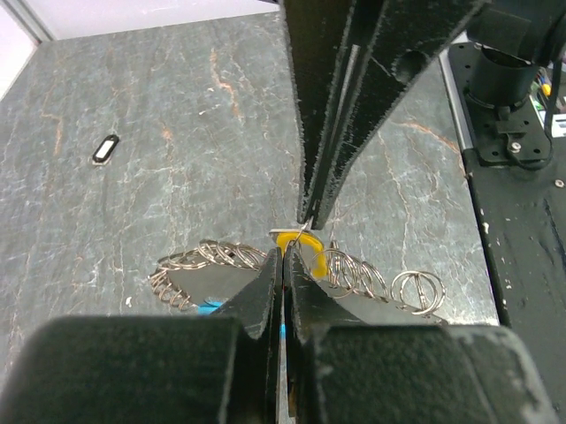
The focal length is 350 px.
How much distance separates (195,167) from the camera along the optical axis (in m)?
0.432

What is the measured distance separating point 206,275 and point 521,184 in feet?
1.102

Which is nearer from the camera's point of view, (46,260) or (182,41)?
(46,260)

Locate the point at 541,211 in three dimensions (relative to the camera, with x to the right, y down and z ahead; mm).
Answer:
(244, -1, 330)

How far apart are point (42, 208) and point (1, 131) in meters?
0.206

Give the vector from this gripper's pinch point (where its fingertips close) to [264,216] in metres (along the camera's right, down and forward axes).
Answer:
(-0.024, -0.014, 0.231)

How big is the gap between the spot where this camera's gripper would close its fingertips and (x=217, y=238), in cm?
23.9

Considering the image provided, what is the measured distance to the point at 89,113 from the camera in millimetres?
523

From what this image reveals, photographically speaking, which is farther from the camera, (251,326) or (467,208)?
(467,208)

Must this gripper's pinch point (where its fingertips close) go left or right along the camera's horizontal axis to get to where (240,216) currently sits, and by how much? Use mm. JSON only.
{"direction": "left", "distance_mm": 51}

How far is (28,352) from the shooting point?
32mm

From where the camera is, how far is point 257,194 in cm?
39.7

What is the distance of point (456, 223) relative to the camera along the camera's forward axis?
0.341 metres

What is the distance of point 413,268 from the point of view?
1.069 ft

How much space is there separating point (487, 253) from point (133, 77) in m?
0.554

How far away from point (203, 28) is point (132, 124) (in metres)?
0.228

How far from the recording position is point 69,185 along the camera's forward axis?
45.3 centimetres

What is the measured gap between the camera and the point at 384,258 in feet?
1.099

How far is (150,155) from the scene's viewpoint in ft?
1.499

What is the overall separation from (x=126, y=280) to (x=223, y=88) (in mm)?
296

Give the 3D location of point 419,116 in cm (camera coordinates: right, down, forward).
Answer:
(15.9, -11.7, 41.7)

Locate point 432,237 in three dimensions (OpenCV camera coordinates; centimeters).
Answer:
(14.1, 2.4, 33.8)

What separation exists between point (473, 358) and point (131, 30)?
75.6cm

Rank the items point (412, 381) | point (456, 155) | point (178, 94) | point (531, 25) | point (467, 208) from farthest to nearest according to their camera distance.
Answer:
point (178, 94) > point (456, 155) > point (467, 208) > point (531, 25) > point (412, 381)

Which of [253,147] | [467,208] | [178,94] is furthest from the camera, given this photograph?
[178,94]

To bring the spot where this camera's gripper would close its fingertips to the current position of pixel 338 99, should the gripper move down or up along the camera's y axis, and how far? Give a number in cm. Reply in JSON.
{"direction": "up", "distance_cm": 5.3}

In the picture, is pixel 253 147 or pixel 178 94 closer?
pixel 253 147
